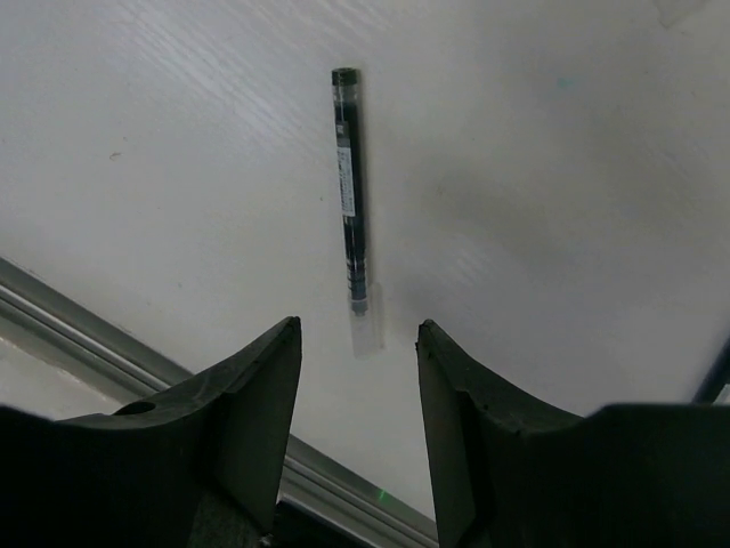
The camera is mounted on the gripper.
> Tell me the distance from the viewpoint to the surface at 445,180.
183 millimeters
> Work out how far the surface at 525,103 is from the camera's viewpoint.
162 millimeters
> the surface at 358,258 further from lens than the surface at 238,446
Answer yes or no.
Yes
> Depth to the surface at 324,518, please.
342 millimeters
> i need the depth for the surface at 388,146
180 millimeters
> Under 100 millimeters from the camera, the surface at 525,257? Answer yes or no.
No
